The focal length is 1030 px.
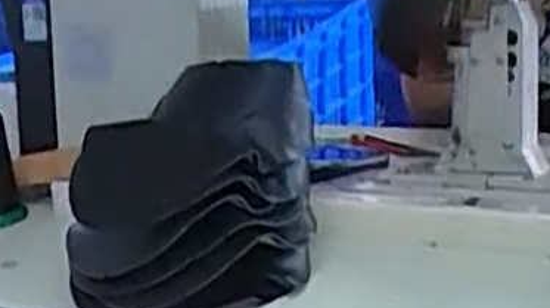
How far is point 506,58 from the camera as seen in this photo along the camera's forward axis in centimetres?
95.7

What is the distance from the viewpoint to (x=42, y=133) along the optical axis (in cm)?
105.5

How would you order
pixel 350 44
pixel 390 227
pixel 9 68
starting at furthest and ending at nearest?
pixel 350 44 → pixel 9 68 → pixel 390 227

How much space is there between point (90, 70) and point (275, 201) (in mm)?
333

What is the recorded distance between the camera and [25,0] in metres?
1.040

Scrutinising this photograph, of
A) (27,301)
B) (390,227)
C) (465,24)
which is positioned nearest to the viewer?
(27,301)

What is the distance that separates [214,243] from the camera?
2.553 feet

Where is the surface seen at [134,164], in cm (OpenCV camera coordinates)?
(-11.8, 0.9, 86.1)

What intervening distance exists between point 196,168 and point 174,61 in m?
0.157

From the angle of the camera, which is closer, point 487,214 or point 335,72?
point 487,214

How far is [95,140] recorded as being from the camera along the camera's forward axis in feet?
2.883

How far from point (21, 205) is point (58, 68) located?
6.12 inches

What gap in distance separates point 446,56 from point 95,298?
0.484 metres

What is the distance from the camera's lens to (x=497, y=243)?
2.706 feet

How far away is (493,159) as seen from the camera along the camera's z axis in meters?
0.929

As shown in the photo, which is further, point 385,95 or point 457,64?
point 385,95

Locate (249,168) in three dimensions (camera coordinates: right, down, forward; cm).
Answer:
(-2.0, 1.2, 80.2)

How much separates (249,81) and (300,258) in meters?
0.182

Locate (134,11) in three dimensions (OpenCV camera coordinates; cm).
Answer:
(-13.8, -14.1, 101.1)

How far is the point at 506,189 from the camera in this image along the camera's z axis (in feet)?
2.847

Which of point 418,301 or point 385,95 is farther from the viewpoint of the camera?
point 385,95

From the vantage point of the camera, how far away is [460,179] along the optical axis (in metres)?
0.906

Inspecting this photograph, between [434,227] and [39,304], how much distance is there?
317 millimetres
